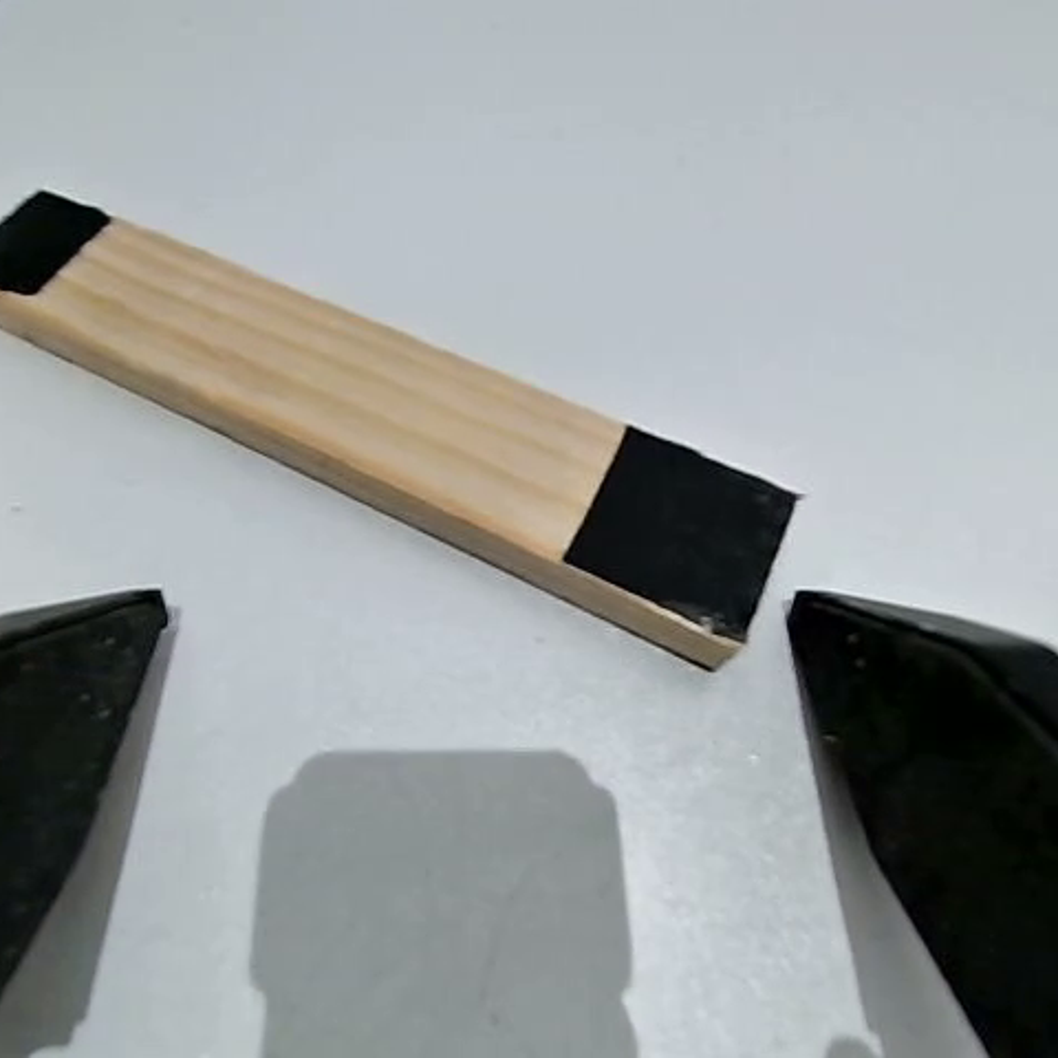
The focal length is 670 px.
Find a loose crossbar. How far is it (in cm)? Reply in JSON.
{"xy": [371, 408], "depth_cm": 10.6}
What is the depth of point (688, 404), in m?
0.12
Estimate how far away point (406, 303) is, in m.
0.13
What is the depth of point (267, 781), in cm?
9.6
